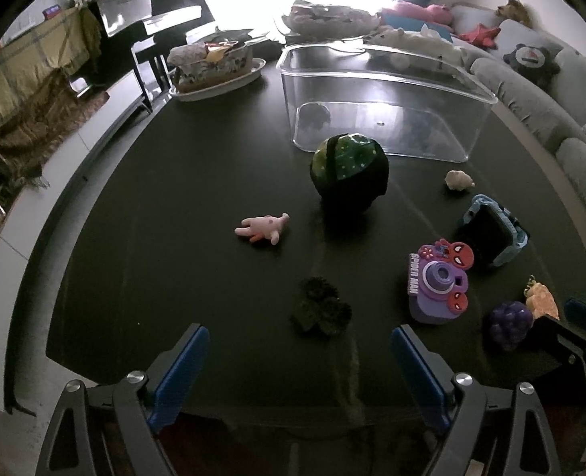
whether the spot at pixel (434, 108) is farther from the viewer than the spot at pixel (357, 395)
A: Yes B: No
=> A
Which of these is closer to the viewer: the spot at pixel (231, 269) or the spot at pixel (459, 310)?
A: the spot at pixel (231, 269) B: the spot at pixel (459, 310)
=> B
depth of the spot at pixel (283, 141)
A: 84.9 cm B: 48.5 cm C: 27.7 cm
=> C
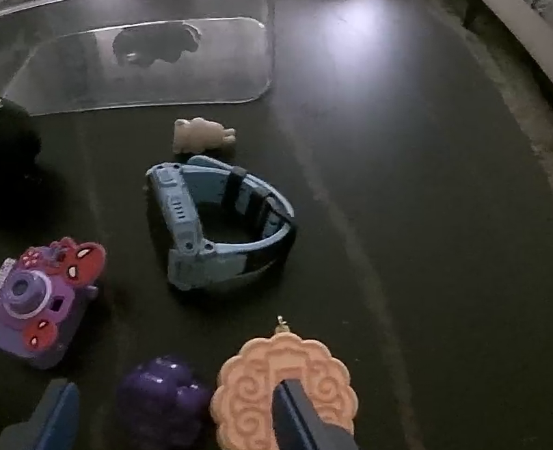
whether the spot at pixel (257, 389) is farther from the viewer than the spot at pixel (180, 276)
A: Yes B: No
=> B
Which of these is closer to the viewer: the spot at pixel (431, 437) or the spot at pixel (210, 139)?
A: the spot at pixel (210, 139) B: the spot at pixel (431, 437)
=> B
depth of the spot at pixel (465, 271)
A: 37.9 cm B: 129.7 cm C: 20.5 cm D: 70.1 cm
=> C
